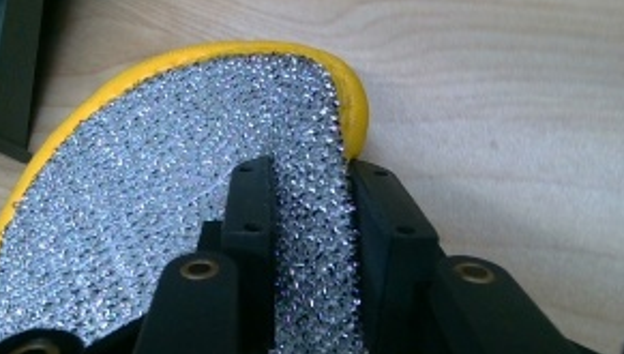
Operator: the depth at the point at column 389, row 26, in cm? Roughly is fine.
Robot: 14
Operator: Quick one: depth of the point at column 483, row 202, in cm? Roughly is fine.
Robot: 12
Operator: Relative to the camera, is the point at column 406, row 39 farther off than the point at column 129, row 297? True or false?
Robot: true
Operator: In this image, is the point at column 517, row 194 over 26 cm away from the camera? True or false?
Robot: false
